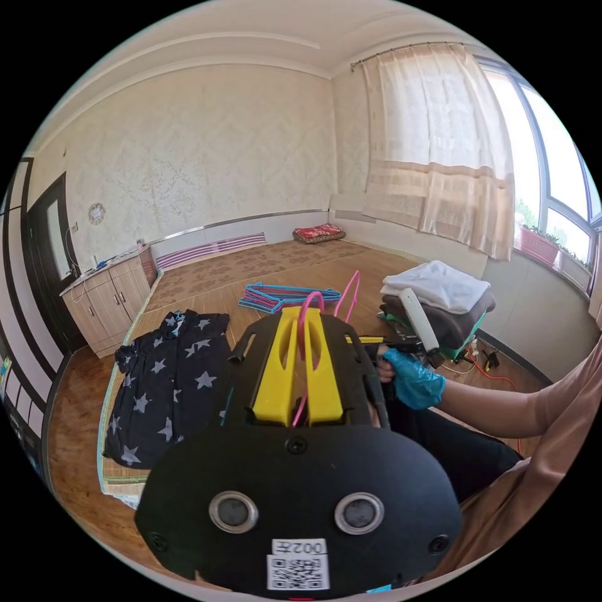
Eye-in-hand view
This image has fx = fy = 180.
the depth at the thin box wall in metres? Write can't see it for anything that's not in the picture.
can't see it
Depth check: is pixel column 276, row 183 in front of the dark star-print garment from the camera's point of view? Yes or no? Write can't see it for anything that's not in the picture.
No.
